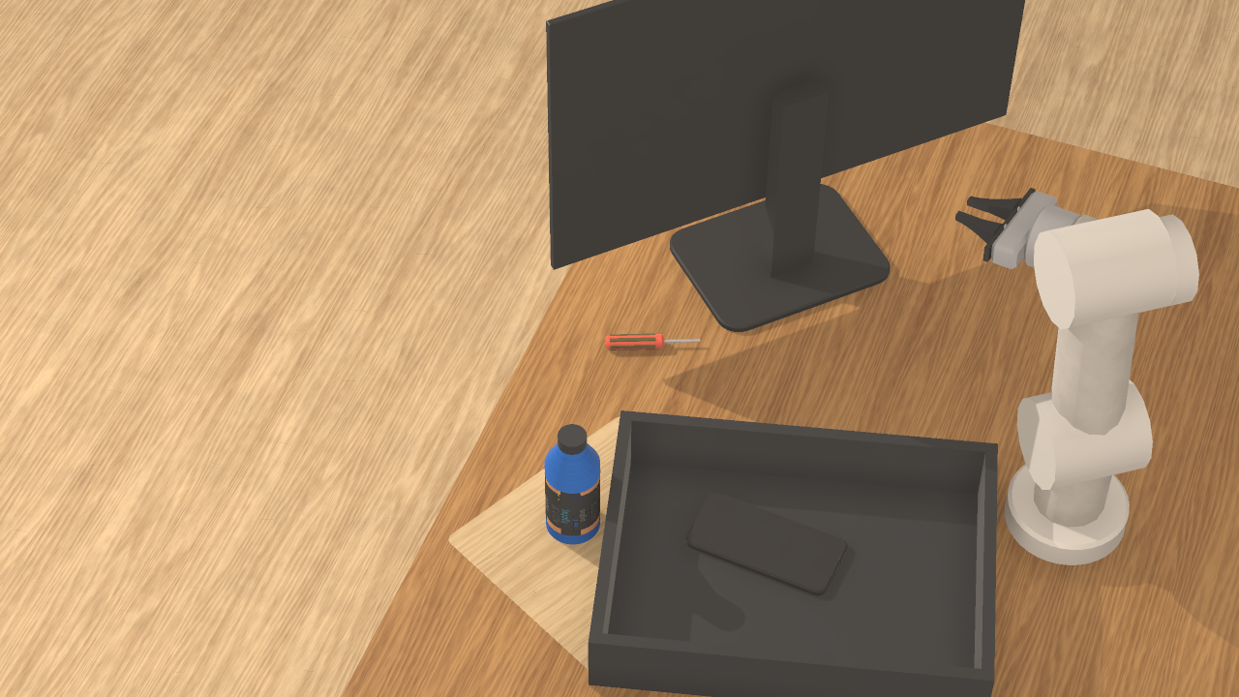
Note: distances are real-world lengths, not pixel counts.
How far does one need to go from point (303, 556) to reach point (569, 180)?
1140 millimetres

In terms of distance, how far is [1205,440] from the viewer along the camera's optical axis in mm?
2794

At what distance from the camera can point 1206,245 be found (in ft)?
9.80

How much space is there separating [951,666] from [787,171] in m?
0.61

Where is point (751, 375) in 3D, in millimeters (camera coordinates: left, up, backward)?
(-148, -30, -2852)

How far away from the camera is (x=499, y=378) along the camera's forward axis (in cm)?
387.9

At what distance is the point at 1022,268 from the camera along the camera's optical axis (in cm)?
296.1

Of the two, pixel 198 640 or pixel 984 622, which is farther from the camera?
pixel 198 640

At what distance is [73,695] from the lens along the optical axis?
3500 millimetres

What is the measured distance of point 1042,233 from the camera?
2.46 metres

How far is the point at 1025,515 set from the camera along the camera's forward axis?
8.797 ft

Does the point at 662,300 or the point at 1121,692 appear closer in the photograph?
the point at 1121,692

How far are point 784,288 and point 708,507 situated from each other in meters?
0.33

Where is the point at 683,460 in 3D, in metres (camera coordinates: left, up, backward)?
(-0.069, -0.120, -2.751)

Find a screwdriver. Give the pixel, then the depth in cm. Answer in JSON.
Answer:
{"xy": [639, 342], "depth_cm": 286.4}

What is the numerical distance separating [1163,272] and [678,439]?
0.57m

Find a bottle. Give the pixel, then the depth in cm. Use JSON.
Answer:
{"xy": [572, 487], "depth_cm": 262.1}

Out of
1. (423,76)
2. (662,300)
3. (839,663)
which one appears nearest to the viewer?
(839,663)

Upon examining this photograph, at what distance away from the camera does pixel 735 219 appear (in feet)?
9.83
